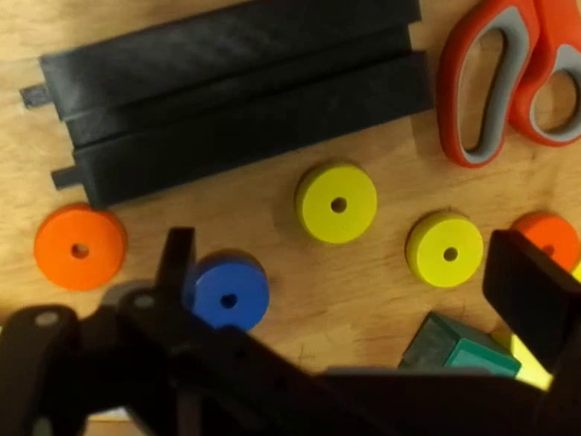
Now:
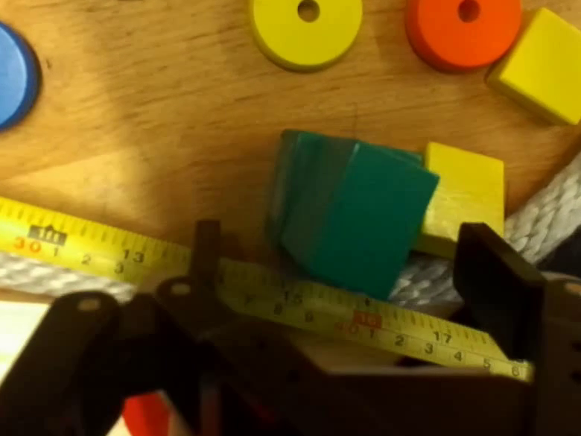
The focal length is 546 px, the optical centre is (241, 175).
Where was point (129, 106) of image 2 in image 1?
[322, 306]
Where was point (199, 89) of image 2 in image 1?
[368, 294]
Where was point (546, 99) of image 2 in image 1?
out of view
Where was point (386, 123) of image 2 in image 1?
[482, 311]
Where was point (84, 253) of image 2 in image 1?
hidden
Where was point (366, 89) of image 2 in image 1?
[473, 290]
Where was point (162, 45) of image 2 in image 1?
[347, 267]
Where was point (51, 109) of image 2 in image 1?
[270, 310]
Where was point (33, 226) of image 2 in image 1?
hidden
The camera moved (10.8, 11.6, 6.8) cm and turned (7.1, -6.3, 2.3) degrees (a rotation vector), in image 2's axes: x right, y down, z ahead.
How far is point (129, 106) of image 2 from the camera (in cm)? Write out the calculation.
Match in image 1: (322, 306)
Lens distortion: small
Without the rotation = (322, 306) rotated by (-7.1, 6.3, -2.3) degrees = (396, 379)
Disparity in y = 379 - 106 = 273 px
Pixels from centre = 379 - 175 = 204 px
Depth = (focal length * move down - pixels from centre * move ahead) / disparity = (546 * 11.6 - 204 * 6.8) / 273 = (6333.6 - 1387.2) / 273 = 4946.4 / 273 = 18.1 cm
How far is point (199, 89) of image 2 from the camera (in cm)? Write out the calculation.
Match in image 1: (368, 294)
Lens distortion: small
Without the rotation = (368, 294) rotated by (-7.1, 6.3, -2.3) degrees = (446, 366)
Disparity in y = 366 - 89 = 277 px
Pixels from centre = 366 - 175 = 191 px
Depth = (focal length * move down - pixels from centre * move ahead) / disparity = (546 * 11.6 - 191 * 6.8) / 277 = (6333.6 - 1298.8) / 277 = 5034.8 / 277 = 18.2 cm
